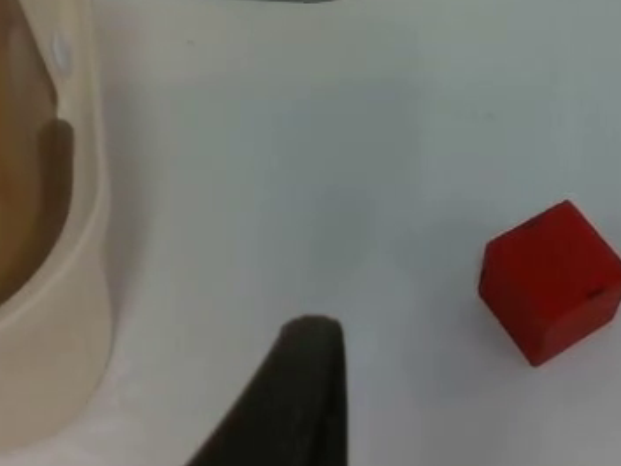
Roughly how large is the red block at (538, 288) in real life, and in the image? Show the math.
Physical span ~ 6.8 cm
Edge pixels: (498, 319), (603, 241)
Span in pixels = sqrt((603 - 498)**2 + (319 - 241)**2) = 131 px
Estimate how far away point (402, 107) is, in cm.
63.6
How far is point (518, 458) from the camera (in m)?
0.50
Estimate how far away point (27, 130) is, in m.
0.42
